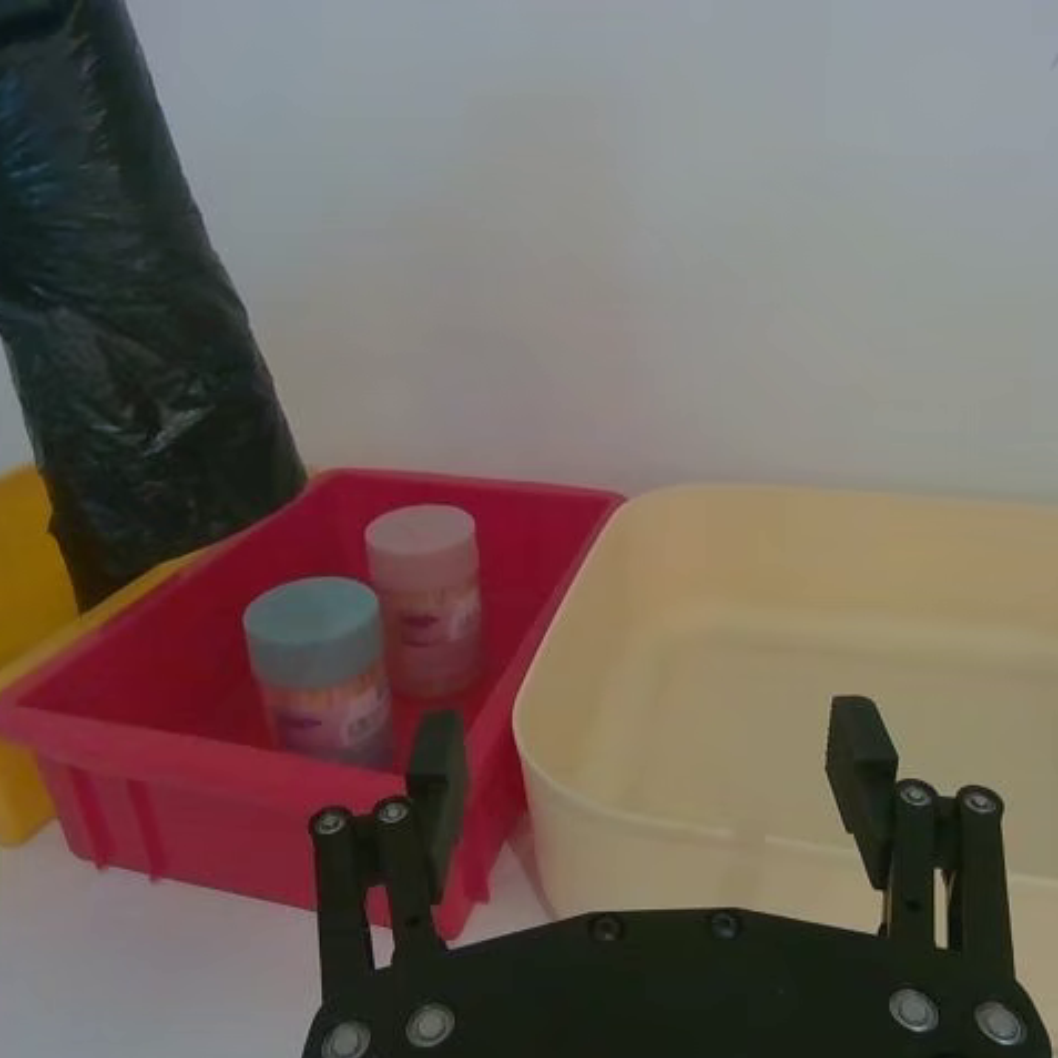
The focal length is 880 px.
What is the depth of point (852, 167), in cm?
43.8
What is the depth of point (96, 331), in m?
0.196
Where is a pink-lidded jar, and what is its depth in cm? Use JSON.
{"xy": [420, 544], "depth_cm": 38.3}
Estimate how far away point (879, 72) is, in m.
0.418
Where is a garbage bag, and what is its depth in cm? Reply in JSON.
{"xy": [165, 449], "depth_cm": 20.7}
